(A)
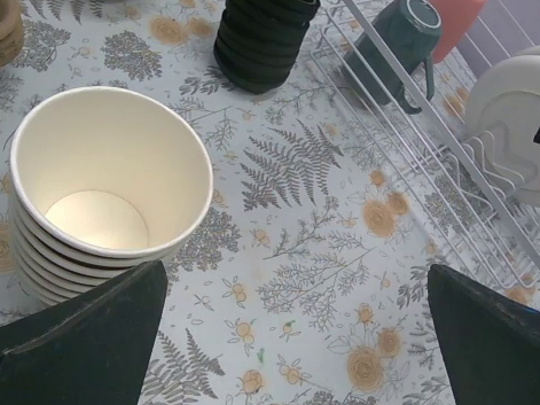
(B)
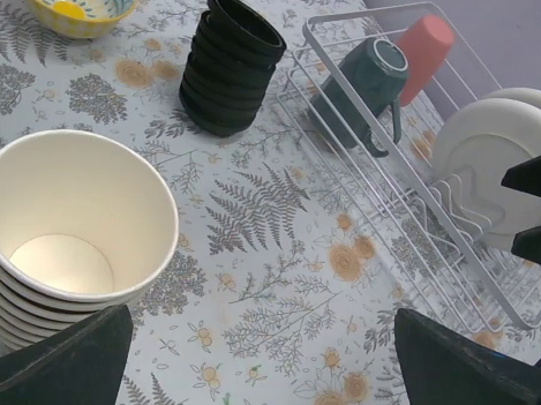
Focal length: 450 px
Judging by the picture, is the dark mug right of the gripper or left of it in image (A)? right
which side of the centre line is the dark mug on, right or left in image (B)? right
